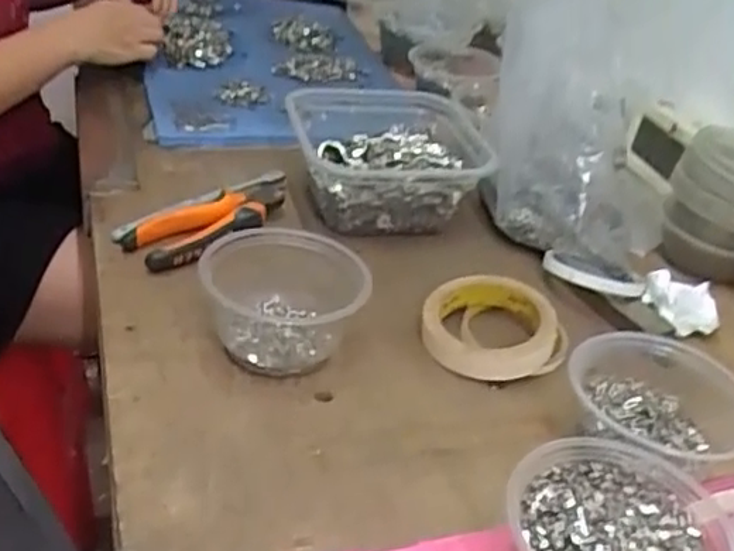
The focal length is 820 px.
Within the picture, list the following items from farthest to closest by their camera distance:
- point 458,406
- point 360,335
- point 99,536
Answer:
point 99,536, point 360,335, point 458,406

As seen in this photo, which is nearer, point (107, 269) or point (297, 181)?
point (107, 269)

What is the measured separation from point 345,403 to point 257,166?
0.323 meters

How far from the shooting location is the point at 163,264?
24.90 inches

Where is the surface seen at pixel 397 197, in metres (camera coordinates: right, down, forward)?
(0.026, -0.067, 0.701)

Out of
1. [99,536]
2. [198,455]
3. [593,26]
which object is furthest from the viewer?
[99,536]

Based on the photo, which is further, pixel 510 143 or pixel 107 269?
pixel 510 143

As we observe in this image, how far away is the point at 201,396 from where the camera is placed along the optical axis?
21.06 inches

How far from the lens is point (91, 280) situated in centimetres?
88.1

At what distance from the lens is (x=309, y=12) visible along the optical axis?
1.269 m

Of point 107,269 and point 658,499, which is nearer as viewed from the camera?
point 658,499

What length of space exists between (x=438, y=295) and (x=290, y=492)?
0.209 metres

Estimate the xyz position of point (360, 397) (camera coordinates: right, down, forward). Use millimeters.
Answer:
(-4, 83, 556)

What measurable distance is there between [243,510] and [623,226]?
1.486 ft

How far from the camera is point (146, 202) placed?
0.747m

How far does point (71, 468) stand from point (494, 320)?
32.14 inches

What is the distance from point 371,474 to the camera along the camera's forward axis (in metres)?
0.503

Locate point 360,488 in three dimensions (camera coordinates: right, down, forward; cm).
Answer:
(-0.4, 12.8, 49.4)

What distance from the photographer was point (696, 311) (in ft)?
2.169

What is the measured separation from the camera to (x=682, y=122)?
0.865m

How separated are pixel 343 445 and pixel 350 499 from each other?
0.141ft

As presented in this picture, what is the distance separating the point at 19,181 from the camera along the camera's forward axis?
0.900m

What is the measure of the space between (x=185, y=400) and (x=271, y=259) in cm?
12.4
